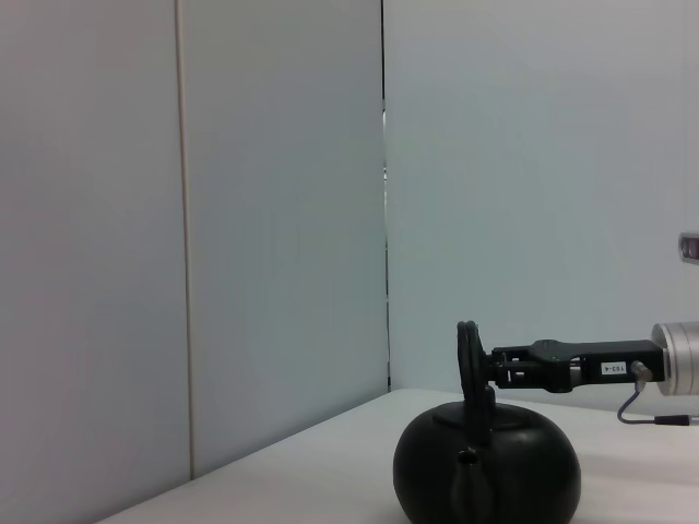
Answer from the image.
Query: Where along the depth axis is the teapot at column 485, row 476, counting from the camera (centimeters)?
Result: 40.8 cm from the camera.
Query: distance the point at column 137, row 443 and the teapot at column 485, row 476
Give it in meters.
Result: That's roughly 0.308 m.
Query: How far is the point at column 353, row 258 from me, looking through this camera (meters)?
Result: Looks like 0.868 m.
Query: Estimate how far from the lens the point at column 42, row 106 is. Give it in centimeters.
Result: Somewhere near 49.1 cm.
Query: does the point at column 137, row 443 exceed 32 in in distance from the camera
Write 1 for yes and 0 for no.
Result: 0
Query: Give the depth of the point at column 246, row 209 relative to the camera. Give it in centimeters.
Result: The camera is 68.5 cm from the point at column 246, row 209.
